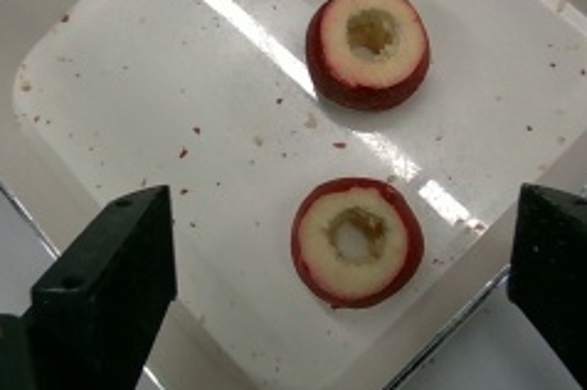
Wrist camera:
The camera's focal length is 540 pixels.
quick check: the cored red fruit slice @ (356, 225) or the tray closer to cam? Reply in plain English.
Depth-wise, of the cored red fruit slice @ (356, 225) and the tray, the nearer is the cored red fruit slice.

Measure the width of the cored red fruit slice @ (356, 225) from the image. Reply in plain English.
The estimated width of the cored red fruit slice @ (356, 225) is 30 millimetres.

